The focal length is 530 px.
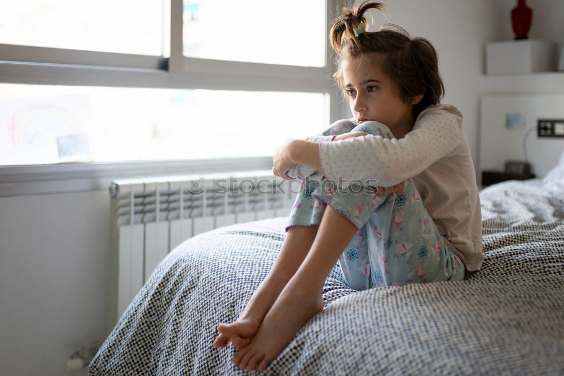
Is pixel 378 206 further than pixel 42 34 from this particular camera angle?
No

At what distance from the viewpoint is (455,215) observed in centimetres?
116

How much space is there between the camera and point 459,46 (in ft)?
8.83

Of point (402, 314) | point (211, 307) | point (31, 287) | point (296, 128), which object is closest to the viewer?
point (402, 314)

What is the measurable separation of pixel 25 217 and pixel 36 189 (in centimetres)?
10

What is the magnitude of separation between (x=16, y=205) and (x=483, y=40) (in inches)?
94.1

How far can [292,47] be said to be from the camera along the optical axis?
2416mm

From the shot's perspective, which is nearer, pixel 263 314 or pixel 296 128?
pixel 263 314

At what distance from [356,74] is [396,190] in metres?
0.32

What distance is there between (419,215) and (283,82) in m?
1.39

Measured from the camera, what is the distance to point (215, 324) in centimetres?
111

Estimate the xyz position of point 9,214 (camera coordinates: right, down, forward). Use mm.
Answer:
(-857, 82, 1665)

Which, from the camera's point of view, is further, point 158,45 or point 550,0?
point 550,0

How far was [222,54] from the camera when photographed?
2.17 m

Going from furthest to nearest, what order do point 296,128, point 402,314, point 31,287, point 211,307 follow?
point 296,128
point 31,287
point 211,307
point 402,314

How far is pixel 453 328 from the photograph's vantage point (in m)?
0.82

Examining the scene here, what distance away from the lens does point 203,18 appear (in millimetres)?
2084

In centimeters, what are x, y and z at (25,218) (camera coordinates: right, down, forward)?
(-82, 10, 170)

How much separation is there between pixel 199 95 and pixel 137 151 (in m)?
0.34

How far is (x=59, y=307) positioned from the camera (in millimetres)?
1790

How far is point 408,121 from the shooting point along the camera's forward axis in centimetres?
126

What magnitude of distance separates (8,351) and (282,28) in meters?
1.66

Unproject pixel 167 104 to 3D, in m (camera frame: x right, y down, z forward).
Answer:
(-0.45, -0.33, 2.09)
